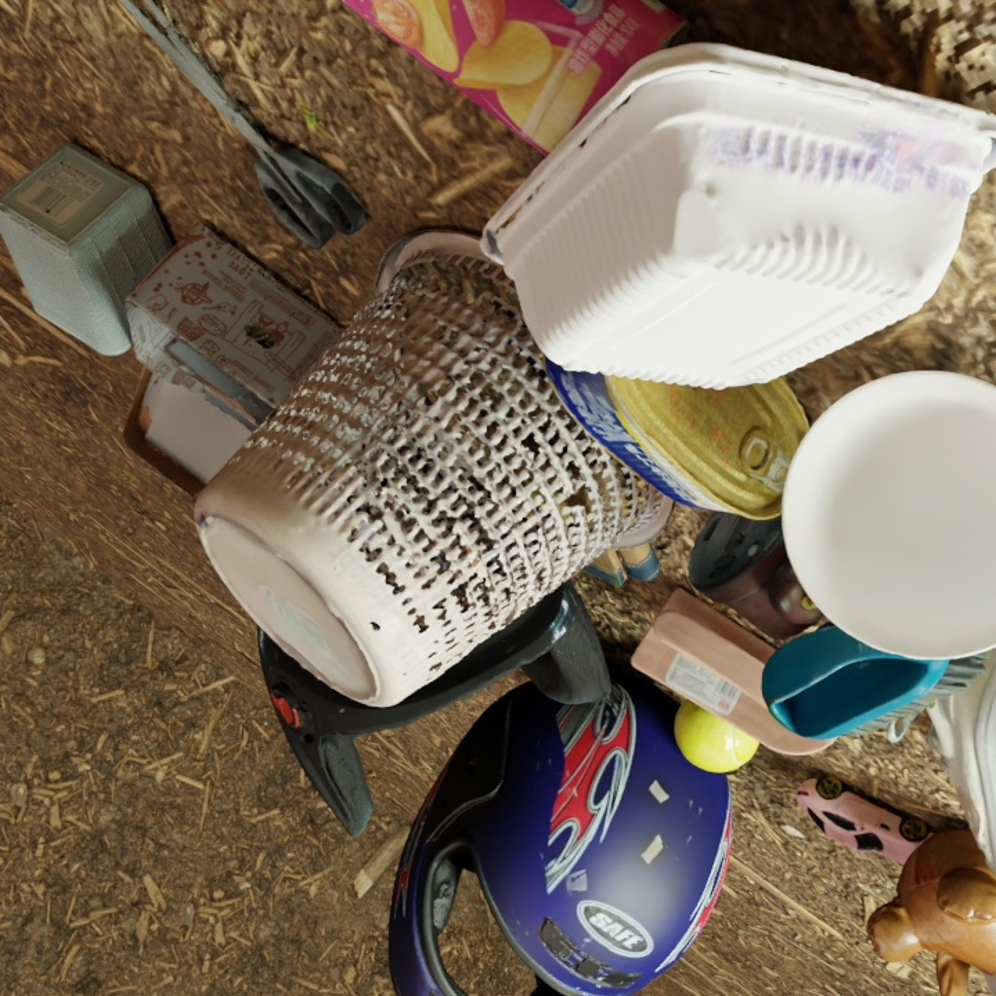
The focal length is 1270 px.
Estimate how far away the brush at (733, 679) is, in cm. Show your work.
Opposite edges: (651, 625), (832, 741)
Physical size across the line of sight: about 14.6 cm
Apparent size = sqrt((832 - 651)^2 + (741 - 625)^2) = 215 px
Depth = focal length * physical size / apparent size = 1270 * 14.6 / 215 = 86.2 cm
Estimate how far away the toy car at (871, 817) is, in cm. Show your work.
Opposite edges: (797, 788), (917, 847)
Physical size across the line of sight: about 10.5 cm
Apparent size = sqrt((917 - 797)^2 + (847 - 788)^2) = 134 px
Depth = focal length * physical size / apparent size = 1270 * 10.5 / 134 = 99.5 cm
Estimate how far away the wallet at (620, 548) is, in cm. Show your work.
Opposite edges: (549, 417), (646, 581)
Physical size across the line of sight: about 12.5 cm
Apparent size = sqrt((646 - 549)^2 + (581 - 417)^2) = 191 px
Depth = focal length * physical size / apparent size = 1270 * 12.5 / 191 = 83.1 cm
